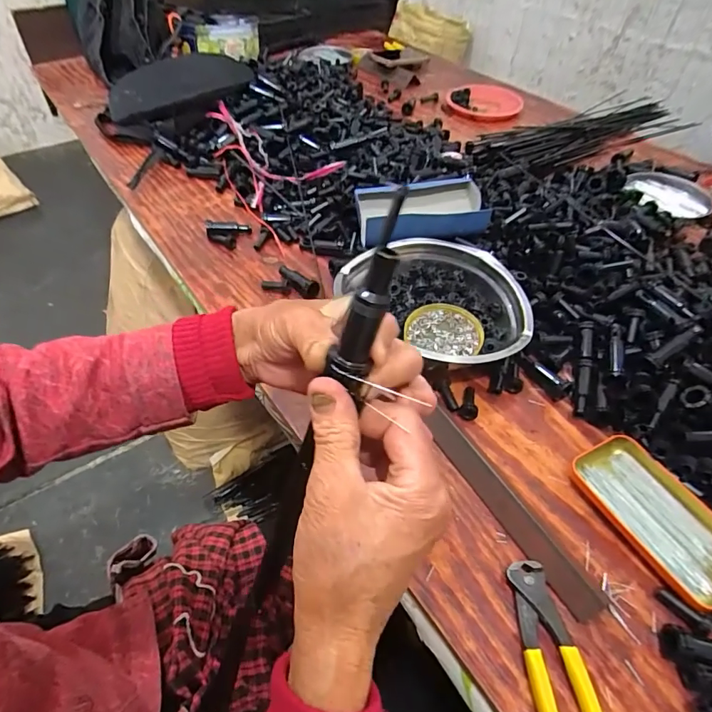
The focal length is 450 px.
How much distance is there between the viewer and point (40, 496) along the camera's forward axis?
1215mm

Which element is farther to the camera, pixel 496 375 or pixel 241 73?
pixel 241 73

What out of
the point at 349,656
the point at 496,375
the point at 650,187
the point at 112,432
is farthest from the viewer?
the point at 650,187

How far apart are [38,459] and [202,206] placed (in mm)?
534

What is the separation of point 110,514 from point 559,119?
1.459 metres

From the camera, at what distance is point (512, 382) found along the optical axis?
51.0 centimetres

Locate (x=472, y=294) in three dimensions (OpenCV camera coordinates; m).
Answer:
(0.138, -0.073, 0.561)

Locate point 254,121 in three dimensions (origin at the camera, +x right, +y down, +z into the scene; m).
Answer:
(-0.186, -0.420, 0.824)

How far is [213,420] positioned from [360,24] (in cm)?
133.5

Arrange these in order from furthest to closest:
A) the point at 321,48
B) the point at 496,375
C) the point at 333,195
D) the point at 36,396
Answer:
the point at 321,48 → the point at 333,195 → the point at 496,375 → the point at 36,396

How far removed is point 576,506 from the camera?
426 millimetres

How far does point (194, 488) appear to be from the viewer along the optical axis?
122.0 cm

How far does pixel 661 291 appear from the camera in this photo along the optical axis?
546 mm

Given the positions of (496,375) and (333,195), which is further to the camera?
(333,195)

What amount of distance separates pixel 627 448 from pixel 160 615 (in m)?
0.498

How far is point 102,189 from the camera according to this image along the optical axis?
8.074ft

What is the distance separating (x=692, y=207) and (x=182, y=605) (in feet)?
3.104

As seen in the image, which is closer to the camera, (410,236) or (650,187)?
(410,236)

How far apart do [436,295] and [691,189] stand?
23.59 inches

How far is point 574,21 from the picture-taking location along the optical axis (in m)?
1.993

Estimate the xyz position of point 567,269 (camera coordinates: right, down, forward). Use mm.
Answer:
(255, -104, 574)

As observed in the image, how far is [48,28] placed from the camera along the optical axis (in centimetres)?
112.5

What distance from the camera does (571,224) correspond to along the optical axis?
0.629 metres
